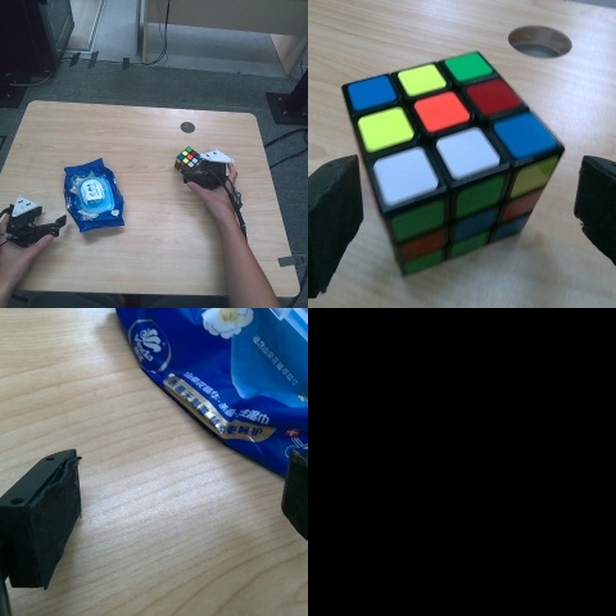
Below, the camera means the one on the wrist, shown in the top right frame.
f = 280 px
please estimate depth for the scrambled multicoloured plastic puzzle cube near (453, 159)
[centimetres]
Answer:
Approx. 8.0 centimetres.
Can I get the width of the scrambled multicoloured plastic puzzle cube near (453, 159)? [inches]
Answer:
Approx. 2.2 inches.
